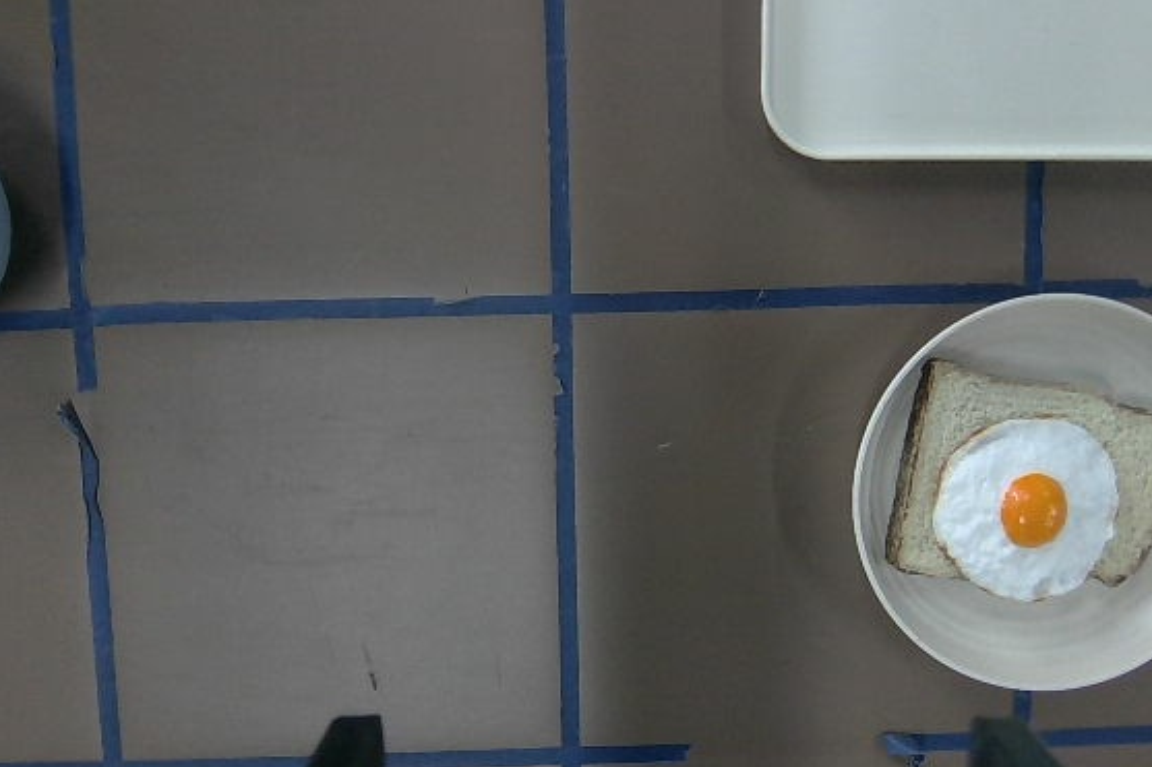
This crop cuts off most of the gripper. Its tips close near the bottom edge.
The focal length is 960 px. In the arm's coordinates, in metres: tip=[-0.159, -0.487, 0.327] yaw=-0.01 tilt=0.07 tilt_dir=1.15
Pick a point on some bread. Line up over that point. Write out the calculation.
Bread: pixel (958, 402)
Spot straight below the gripper: (607, 475)
Gap right in the image ≈ 0.172 m
Gap up in the image ≈ 0.036 m
Image right, in the arm's axes = (cos(yaw), sin(yaw)) = (cos(-0.01), sin(-0.01)) = (1.000, -0.010)
Image up, in the arm's axes = (-sin(yaw), cos(yaw)) = (0.010, 1.000)
Move = gap right × image right + gap up × image up = 0.172 × (1.000, -0.010) + 0.036 × (0.010, 1.000) = (0.172, 0.034) m
Goal = tip + move = (-0.159, -0.487) + (0.172, 0.034) = (0.013, -0.453) m
Distance to move = √(0.172² + 0.034²) = 0.175 m
Lined up already (within 0.02 m)? 0.175 ≥ 0.02, so no
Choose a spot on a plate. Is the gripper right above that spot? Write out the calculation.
Plate: pixel (1088, 635)
Spot straight below the gripper: (607, 475)
Gap right in the image ≈ 0.245 m
Gap up in the image ≈ -0.087 m
Image right, in the arm's axes = (cos(yaw), sin(yaw)) = (cos(-0.01), sin(-0.01)) = (1.000, -0.010)
Image up, in the arm's axes = (-sin(yaw), cos(yaw)) = (0.010, 1.000)
Move = gap right × image right + gap up × image up = 0.245 × (1.000, -0.010) + (-0.087) × (0.010, 1.000) = (0.244, -0.089) m
Goal = tip + move = (-0.159, -0.487) + (0.244, -0.089) = (0.085, -0.576) m
Distance to move = √(0.244² + (-0.089)²) = 0.260 m
Lined up (within 0.02 m)? 0.260 ≥ 0.02, so no
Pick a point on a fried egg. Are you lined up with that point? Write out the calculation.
Fried egg: pixel (1028, 491)
Spot straight below the gripper: (607, 475)
Gap right in the image ≈ 0.203 m
Gap up in the image ≈ -0.008 m
Image right, in the arm's axes = (cos(yaw), sin(yaw)) = (cos(-0.01), sin(-0.01)) = (1.000, -0.010)
Image up, in the arm's axes = (-sin(yaw), cos(yaw)) = (0.010, 1.000)
Move = gap right × image right + gap up × image up = 0.203 × (1.000, -0.010) + (-0.008) × (0.010, 1.000) = (0.203, -0.010) m
Goal = tip + move = (-0.159, -0.487) + (0.203, -0.010) = (0.044, -0.497) m
Distance to move = √(0.203² + (-0.010)²) = 0.203 m
Lined up (within 0.02 m)? 0.203 ≥ 0.02, so no
